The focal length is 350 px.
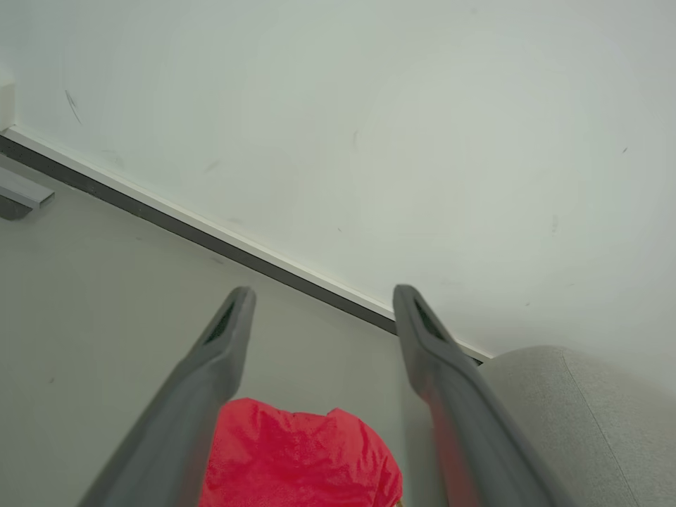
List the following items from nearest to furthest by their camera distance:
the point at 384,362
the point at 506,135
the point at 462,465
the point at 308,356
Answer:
the point at 462,465
the point at 506,135
the point at 308,356
the point at 384,362

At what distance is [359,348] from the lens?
2.643 feet

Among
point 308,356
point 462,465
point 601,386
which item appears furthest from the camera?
point 308,356

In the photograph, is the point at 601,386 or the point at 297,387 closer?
the point at 601,386

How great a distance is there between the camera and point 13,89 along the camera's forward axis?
1.861ft

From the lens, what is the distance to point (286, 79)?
566mm

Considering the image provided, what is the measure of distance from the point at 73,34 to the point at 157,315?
0.49 meters

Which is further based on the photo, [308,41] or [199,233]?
[199,233]

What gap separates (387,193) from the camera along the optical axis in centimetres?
67.8

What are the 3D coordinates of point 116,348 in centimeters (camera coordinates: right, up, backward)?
(-35.3, -15.1, -51.3)

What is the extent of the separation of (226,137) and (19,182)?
357 mm

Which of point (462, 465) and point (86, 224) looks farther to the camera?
point (86, 224)

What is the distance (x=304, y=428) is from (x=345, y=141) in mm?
470

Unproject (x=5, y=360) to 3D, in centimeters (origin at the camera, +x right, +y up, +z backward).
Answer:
(-45.6, -14.6, -42.0)

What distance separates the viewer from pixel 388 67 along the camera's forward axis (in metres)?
0.55

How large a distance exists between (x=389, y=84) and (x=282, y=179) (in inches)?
9.86

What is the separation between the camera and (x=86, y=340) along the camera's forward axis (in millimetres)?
495

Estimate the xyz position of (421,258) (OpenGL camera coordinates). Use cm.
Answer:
(18.2, -1.1, -76.7)

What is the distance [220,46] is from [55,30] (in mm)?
278

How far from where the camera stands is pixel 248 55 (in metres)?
0.55

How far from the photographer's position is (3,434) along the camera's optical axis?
0.37m

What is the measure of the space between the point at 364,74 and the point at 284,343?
51.6 centimetres

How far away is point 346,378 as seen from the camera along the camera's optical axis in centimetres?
72.0
